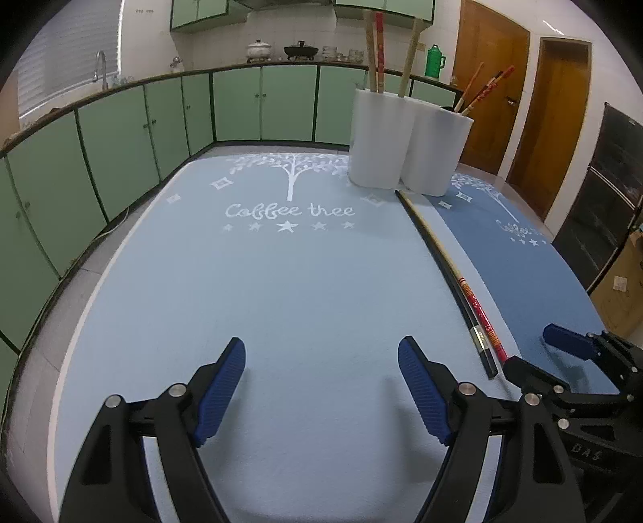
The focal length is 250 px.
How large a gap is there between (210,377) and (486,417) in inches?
3.79

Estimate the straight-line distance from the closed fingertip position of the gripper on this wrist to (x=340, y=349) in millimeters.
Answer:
19

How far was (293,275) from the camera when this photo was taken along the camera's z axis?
7.12 inches

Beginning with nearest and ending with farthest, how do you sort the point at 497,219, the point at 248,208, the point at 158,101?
1. the point at 248,208
2. the point at 497,219
3. the point at 158,101

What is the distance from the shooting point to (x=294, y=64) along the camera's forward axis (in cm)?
139.3

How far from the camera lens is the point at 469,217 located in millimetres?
273

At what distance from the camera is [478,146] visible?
2.067 m

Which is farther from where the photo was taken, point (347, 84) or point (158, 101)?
point (347, 84)

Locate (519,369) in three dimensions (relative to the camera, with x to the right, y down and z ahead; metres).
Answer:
(0.124, 0.060, 0.109)

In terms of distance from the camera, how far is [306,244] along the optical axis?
8.10 inches

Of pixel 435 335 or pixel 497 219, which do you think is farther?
pixel 497 219

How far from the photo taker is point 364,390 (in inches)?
4.91

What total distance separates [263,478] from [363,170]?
30.8 cm

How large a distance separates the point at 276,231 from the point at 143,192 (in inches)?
59.34

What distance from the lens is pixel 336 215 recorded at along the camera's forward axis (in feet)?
0.791

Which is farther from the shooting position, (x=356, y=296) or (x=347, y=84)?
(x=347, y=84)

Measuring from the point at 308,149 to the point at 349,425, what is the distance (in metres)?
2.060

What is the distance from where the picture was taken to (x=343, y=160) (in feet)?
1.151

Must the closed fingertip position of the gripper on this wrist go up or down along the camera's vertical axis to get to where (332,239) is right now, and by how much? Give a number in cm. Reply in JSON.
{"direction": "up", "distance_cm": 6.5}

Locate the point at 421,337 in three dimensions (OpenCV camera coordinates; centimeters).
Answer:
(6.6, 4.2, 15.1)

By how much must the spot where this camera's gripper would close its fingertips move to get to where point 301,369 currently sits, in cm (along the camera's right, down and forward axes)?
(-1.1, 1.9, 0.1)

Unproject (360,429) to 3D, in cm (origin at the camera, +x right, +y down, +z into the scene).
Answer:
(2.0, 8.0, 10.9)

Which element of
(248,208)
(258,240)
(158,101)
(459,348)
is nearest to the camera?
(459,348)

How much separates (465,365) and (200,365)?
0.167 meters

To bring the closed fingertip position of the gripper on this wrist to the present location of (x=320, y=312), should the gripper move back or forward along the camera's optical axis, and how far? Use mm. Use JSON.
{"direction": "forward", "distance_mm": 29}

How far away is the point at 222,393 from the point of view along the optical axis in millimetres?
82

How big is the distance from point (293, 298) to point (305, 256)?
43 mm
